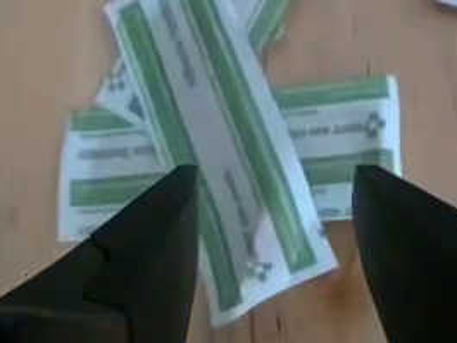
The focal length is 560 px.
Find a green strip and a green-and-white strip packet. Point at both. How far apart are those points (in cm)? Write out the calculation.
Green strip: pixel (268, 174), depth: about 13.8 cm
Green-and-white strip packet: pixel (207, 100), depth: about 14.6 cm
Gap across the image: about 2.4 cm
Depth gap = 14.6 - 13.8 = 0.8 cm
Distance = sqrt(gap across the image^2 + depth gap^2) = sqrt(2.4^2 + 0.8^2) = 2.5 cm
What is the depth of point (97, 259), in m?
0.068
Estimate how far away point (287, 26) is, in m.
0.152
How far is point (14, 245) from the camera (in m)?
0.144
